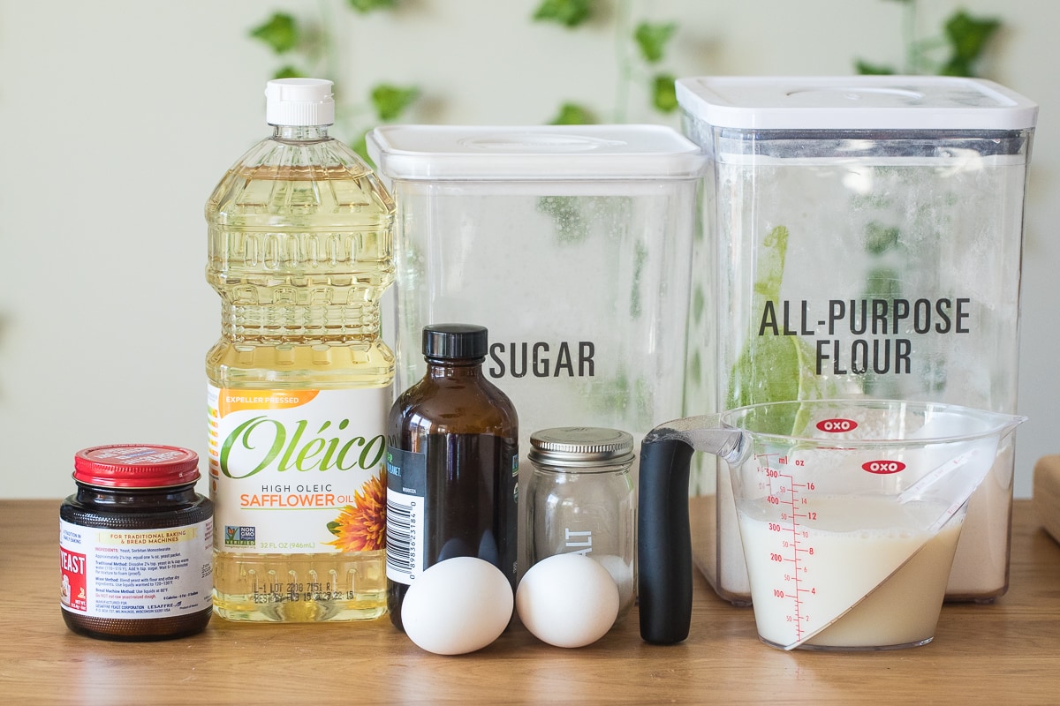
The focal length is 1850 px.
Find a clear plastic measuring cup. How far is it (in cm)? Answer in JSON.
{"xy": [821, 516], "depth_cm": 84.3}
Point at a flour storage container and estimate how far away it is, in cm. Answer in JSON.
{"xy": [855, 271], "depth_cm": 89.9}
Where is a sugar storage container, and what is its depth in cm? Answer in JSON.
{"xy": [549, 261], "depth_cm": 90.0}
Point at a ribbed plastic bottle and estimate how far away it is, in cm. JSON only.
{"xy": [299, 371], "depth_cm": 88.4}
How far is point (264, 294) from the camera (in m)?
0.91
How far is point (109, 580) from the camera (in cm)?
83.9
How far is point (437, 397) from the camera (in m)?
0.85
